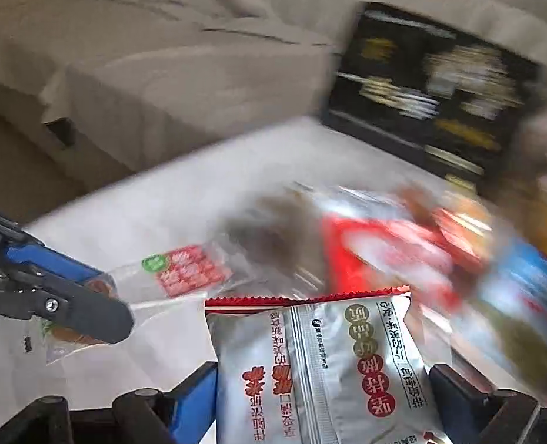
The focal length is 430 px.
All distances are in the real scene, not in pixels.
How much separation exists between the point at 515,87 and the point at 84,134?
0.927 meters

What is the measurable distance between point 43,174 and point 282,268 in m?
1.305

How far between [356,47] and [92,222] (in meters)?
0.350

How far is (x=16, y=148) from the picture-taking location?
57.33 inches

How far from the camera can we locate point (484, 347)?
25.4 cm

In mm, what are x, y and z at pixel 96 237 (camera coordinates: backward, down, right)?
(-331, 10, -141)

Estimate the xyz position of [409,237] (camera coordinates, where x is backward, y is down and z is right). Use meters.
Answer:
(-0.303, 0.010, 0.096)

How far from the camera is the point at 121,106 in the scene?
2.759 ft

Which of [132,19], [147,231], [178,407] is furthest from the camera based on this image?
[132,19]

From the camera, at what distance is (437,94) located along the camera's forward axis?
442mm

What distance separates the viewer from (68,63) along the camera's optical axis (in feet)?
3.151

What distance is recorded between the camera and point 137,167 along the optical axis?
0.875 m

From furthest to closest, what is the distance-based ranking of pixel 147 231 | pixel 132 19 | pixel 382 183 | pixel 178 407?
1. pixel 132 19
2. pixel 382 183
3. pixel 147 231
4. pixel 178 407

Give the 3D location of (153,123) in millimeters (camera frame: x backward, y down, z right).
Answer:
(-790, -187, -227)

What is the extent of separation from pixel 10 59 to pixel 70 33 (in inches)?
8.98

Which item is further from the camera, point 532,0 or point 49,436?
point 532,0

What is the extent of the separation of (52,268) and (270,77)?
779mm

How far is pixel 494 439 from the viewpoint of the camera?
2.51 inches

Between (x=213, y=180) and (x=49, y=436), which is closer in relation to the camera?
(x=49, y=436)

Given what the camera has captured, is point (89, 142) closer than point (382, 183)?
No

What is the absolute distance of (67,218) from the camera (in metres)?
0.346

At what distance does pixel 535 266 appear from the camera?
1.067 ft
